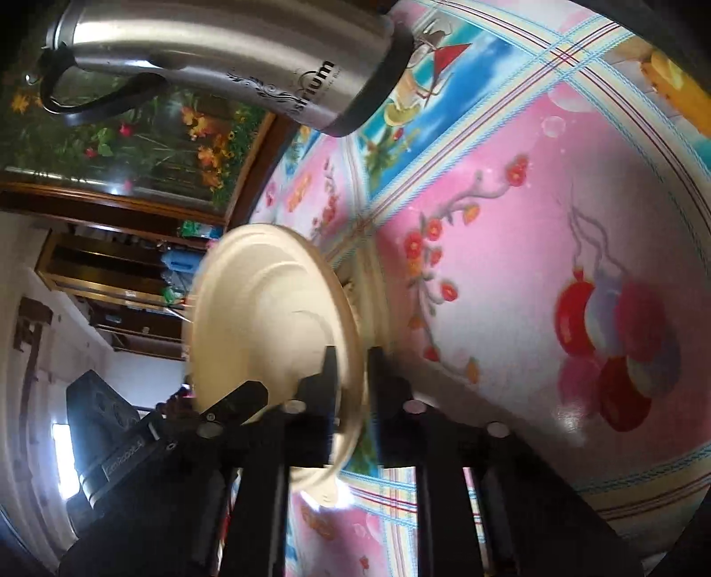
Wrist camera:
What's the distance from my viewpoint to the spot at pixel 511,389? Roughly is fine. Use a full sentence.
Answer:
The spot at pixel 511,389 lies at roughly 72 mm from the camera.
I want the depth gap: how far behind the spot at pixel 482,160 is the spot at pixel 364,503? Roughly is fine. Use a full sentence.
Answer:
The depth of the spot at pixel 364,503 minus the depth of the spot at pixel 482,160 comes out to 22 mm.
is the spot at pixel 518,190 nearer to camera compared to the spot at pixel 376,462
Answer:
yes
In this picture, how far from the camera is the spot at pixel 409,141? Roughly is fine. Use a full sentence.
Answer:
The z-distance from the camera to the spot at pixel 409,141 is 133 mm.
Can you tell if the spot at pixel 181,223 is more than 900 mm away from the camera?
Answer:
yes
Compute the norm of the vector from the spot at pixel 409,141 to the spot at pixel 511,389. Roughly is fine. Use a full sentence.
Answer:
The 3D distance between the spot at pixel 409,141 and the spot at pixel 511,389 comes to 130 mm.
